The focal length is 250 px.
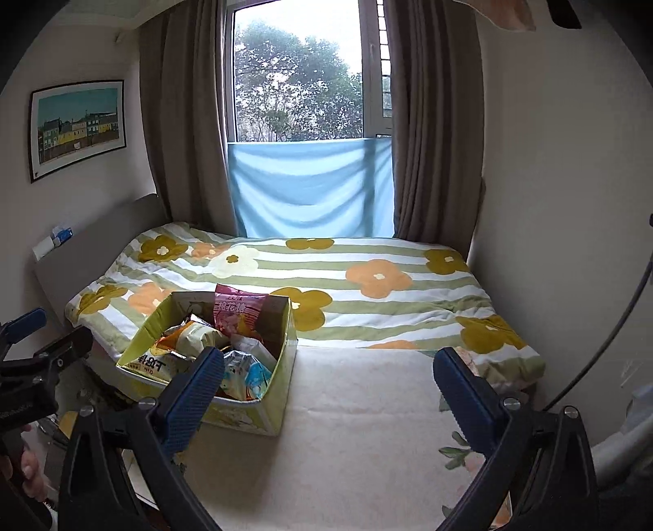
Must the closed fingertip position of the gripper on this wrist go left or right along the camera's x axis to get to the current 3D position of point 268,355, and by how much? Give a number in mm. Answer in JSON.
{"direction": "left", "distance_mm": 112}

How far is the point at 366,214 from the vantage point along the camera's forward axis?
169.9 cm

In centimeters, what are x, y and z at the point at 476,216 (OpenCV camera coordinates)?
(96.9, -40.5, 140.1)

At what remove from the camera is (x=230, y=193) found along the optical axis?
1.61 m

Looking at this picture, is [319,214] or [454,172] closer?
[454,172]

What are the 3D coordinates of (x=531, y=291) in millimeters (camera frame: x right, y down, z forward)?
(927, 58, 860)

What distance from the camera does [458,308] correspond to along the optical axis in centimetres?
92.5

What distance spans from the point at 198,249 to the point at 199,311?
98.3 centimetres

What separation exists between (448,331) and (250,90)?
1.91m

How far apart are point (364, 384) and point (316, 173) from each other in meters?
1.47

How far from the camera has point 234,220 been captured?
5.705ft

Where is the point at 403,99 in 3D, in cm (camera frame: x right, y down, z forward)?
(45.6, -108.7, 118.8)

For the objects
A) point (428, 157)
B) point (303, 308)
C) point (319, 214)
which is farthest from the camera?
point (319, 214)

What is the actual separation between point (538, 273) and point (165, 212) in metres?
2.33

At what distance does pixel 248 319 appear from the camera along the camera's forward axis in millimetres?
472

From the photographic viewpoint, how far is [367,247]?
136.2cm

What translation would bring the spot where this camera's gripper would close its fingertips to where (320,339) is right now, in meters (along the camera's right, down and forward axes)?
(-0.024, 0.172, 0.708)

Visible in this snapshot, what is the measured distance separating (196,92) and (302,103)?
2.453 feet

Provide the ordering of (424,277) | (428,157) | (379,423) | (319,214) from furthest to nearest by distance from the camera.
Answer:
(319,214), (428,157), (424,277), (379,423)

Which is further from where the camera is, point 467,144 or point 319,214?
point 319,214

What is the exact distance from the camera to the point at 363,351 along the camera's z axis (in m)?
0.55

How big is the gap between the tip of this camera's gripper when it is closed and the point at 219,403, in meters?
0.28

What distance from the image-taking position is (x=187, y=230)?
4.989 ft

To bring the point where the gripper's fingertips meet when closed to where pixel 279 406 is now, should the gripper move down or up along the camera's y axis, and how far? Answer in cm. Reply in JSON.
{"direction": "down", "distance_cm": 17.9}

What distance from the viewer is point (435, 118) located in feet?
3.96

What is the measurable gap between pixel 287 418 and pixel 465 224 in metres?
1.54
